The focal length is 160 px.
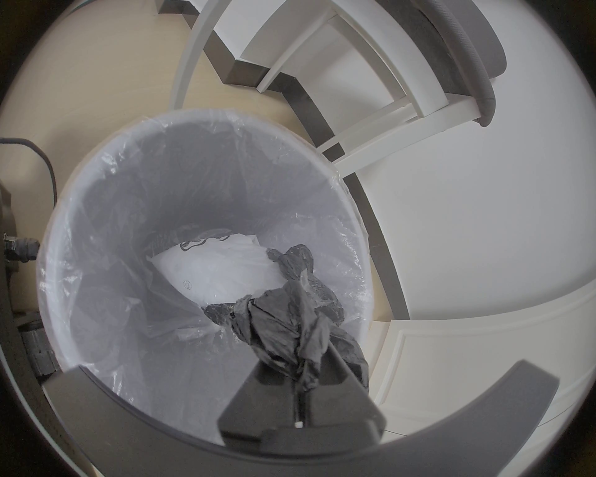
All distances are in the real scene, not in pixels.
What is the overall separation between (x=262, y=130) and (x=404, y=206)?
613 mm

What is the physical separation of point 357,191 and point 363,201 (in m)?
0.050

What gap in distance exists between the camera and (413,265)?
626 millimetres

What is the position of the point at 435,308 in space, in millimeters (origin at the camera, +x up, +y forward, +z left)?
(-364, 642, -721)

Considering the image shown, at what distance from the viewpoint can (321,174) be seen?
5.64 inches

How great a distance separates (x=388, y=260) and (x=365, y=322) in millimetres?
657

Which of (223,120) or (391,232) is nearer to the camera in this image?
(223,120)

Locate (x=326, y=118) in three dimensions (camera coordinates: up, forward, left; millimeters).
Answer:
(465, 522, -108)

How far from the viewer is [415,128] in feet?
0.466

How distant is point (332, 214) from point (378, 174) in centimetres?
50.3

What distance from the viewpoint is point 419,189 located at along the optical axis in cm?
47.3

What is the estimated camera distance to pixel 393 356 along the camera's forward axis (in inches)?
16.86

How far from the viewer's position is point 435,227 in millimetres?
497

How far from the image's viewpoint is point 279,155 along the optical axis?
0.409ft

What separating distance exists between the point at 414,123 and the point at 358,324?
0.234m

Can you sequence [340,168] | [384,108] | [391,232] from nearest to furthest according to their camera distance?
1. [340,168]
2. [384,108]
3. [391,232]

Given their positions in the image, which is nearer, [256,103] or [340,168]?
[340,168]

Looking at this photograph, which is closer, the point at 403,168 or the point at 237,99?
the point at 237,99

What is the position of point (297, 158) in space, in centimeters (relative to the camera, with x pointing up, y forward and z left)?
(7.0, 13.0, 0.1)

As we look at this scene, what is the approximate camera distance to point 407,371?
0.350 metres

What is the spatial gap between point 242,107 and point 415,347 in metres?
0.959

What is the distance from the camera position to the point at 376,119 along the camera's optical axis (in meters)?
0.407

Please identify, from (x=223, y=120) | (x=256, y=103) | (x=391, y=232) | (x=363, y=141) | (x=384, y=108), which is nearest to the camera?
(x=223, y=120)
